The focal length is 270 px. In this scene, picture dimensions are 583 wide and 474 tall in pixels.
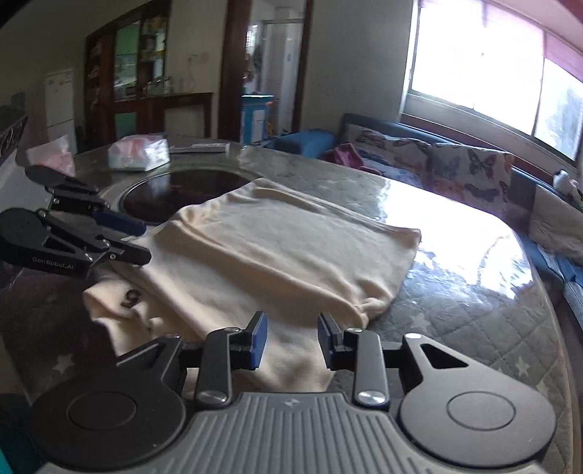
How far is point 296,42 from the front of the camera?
335.8cm

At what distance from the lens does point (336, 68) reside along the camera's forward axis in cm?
167.5

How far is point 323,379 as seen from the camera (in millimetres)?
141

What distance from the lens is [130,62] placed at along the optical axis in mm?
3098

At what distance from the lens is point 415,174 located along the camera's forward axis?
1.579 metres

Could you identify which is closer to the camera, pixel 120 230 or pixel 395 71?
pixel 120 230

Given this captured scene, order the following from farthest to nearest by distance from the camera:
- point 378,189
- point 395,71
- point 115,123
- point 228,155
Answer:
point 115,123
point 395,71
point 228,155
point 378,189

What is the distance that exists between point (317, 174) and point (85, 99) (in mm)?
4810

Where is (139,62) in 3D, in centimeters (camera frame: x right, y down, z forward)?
(-186.1, -232.5, 231.1)

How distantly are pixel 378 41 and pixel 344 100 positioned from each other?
0.557 m

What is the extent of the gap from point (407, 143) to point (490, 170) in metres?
0.601

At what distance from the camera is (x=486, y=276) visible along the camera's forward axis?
297mm

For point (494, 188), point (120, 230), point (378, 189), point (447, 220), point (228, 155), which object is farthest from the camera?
point (494, 188)

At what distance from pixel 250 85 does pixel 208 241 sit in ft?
12.583

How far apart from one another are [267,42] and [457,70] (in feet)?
9.420

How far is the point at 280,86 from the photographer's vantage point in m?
3.688

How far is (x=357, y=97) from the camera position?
5.690 ft

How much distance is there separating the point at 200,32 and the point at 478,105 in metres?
2.750

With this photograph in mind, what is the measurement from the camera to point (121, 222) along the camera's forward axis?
0.727 feet

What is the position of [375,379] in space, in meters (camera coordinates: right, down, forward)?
(0.023, 0.034, 0.065)

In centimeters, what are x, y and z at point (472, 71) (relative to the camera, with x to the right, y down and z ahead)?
(170.9, -170.8, 168.4)

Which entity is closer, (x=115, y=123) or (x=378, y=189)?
(x=378, y=189)

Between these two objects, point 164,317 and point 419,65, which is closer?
point 164,317
